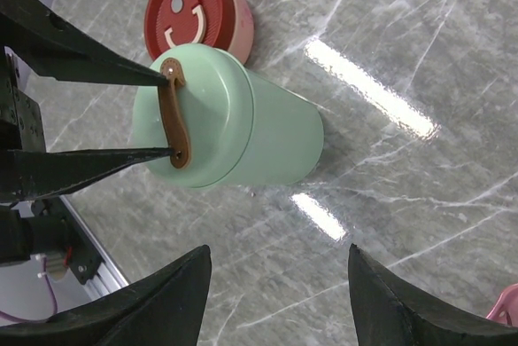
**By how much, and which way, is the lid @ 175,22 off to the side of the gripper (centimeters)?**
Left: 12.3 centimeters

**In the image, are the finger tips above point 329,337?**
Yes

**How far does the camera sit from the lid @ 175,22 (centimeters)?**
Approximately 38.0 centimeters

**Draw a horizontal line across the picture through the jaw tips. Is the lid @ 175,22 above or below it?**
Above

